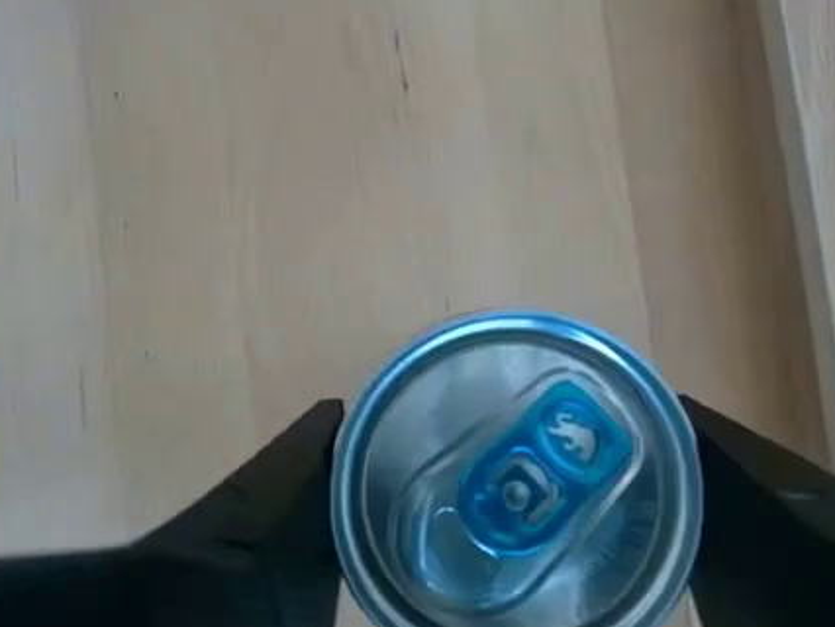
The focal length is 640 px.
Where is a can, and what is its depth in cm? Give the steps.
Position in the image: (514, 514)
Opposite edges: (332, 498), (700, 498)
Size in pixels = 700 - 332 = 368 px
Real size: about 4.9 cm
Distance from the camera = focal length * real size / size in pixels = 640 * 4.9 / 368 = 8.5 cm
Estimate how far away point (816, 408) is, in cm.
21.7
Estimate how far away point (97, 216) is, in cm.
21.8
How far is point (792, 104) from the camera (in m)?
0.181
